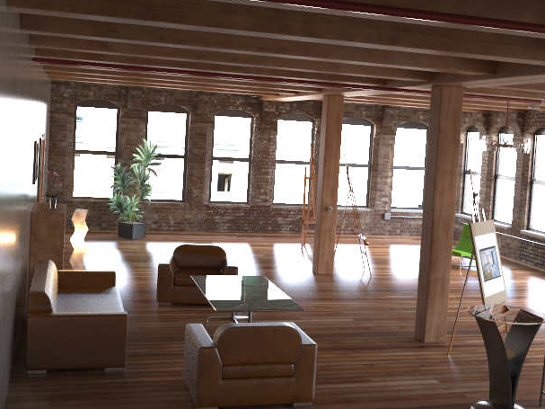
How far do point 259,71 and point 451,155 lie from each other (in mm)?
2679

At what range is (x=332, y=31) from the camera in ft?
19.0

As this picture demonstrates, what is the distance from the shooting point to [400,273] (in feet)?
46.6

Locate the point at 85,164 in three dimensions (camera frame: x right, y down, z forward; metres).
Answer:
(-4.00, -0.88, 17.51)

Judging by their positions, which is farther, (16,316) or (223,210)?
(223,210)

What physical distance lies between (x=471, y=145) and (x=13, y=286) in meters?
13.5

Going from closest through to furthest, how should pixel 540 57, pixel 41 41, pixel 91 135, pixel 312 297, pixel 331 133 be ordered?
pixel 540 57 < pixel 41 41 < pixel 312 297 < pixel 331 133 < pixel 91 135

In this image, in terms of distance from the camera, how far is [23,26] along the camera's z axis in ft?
21.9

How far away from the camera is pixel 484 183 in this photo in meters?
17.7

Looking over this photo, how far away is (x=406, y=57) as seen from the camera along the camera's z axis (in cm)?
750

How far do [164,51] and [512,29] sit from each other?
514 centimetres

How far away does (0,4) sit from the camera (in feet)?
16.0

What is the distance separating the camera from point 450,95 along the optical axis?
9.23m

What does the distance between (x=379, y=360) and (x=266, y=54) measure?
11.7 feet

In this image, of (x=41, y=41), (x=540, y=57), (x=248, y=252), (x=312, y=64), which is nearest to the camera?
(x=540, y=57)

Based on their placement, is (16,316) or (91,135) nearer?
(16,316)

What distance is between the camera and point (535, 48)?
6200 millimetres

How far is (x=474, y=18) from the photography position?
3.82m

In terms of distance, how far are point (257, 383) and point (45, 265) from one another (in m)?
3.48

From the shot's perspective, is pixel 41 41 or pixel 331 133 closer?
pixel 41 41

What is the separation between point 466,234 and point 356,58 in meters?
9.10

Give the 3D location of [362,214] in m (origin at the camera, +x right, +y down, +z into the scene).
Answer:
(2.16, 0.24, 18.99)

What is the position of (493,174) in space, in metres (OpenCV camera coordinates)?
(4.95, -0.66, 17.47)
